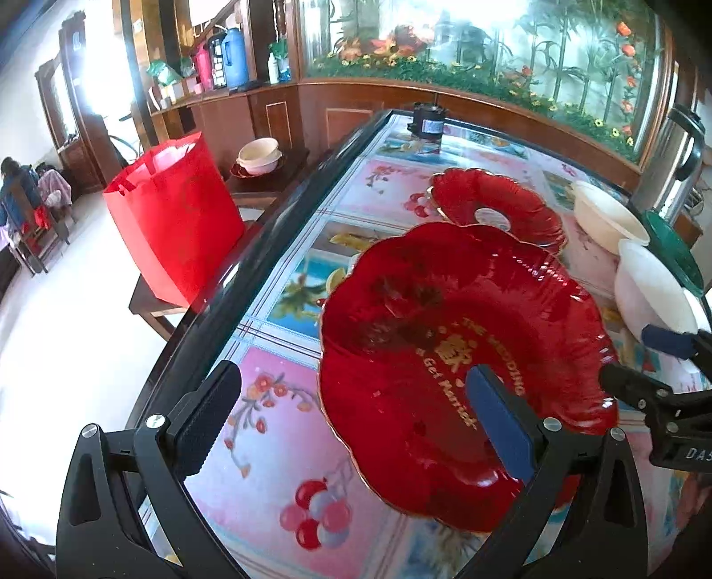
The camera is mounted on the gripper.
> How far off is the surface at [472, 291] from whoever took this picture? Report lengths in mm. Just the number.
201
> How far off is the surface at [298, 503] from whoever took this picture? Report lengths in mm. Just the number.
119
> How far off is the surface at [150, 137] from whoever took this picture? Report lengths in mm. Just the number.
1321
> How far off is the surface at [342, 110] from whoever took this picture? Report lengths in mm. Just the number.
1079
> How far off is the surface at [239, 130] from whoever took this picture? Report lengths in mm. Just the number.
1116
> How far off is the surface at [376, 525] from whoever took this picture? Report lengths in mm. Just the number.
111
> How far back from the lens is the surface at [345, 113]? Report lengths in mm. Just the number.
1089
